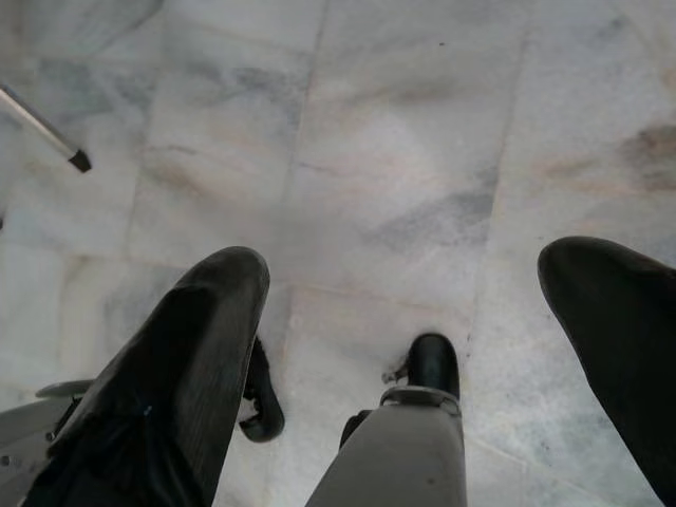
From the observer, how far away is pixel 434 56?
0.661 m

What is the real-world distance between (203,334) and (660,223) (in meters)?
0.704

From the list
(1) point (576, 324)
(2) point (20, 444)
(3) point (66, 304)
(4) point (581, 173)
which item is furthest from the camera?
(3) point (66, 304)

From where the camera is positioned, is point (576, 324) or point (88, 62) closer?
point (576, 324)

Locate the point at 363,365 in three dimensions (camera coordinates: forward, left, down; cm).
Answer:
(63.8, -3.4, 17.7)

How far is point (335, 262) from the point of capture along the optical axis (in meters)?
0.660

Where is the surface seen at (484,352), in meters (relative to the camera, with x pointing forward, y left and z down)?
(0.606, -0.204, 0.149)

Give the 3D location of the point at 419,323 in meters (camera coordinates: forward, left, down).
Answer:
(0.626, -0.116, 0.111)

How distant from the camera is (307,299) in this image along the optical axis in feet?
2.177

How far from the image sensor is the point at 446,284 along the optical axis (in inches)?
24.53

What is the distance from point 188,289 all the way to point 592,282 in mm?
75

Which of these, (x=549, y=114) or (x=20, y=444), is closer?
(x=20, y=444)

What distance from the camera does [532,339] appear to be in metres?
0.597

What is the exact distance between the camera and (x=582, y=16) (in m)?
0.631

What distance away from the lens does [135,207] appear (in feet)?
2.441

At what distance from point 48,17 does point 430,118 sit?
813 millimetres

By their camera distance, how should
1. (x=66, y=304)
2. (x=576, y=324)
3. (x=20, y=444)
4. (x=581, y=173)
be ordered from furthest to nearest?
(x=66, y=304) → (x=581, y=173) → (x=20, y=444) → (x=576, y=324)

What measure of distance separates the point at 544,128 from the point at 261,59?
467mm

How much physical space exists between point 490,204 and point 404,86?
0.229 meters

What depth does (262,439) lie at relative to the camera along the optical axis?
2.143ft

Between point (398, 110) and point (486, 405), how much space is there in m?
0.458

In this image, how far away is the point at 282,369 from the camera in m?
0.663
